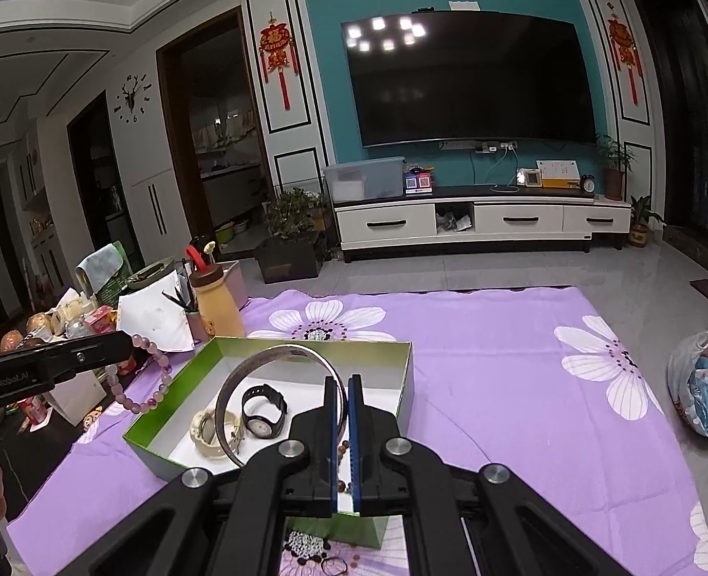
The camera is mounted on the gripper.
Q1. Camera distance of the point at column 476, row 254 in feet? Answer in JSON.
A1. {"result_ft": 6.1}

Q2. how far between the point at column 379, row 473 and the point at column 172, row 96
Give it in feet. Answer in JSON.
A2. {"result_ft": 10.1}

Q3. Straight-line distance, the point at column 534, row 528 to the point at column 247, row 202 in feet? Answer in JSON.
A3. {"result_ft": 13.2}

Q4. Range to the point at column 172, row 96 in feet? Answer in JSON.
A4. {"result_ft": 6.8}

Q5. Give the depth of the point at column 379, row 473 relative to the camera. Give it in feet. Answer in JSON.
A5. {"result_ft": 0.2}

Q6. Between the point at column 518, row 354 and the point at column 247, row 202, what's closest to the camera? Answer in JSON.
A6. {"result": "point at column 518, row 354"}

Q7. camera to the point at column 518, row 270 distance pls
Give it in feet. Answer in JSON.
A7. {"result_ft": 5.2}

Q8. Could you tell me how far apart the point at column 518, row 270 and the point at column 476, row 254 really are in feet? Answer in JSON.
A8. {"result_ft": 1.1}

